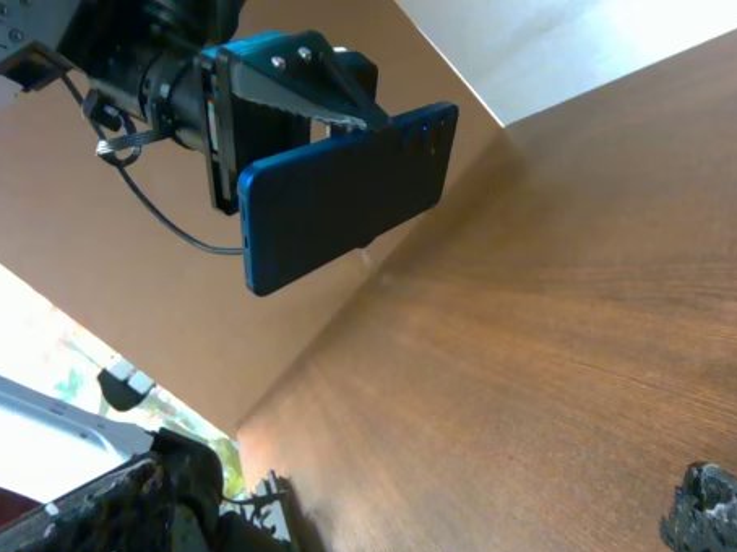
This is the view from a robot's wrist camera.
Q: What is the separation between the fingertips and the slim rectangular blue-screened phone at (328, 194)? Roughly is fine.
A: 0.21 meters
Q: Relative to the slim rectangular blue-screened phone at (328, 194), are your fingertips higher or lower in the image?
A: lower
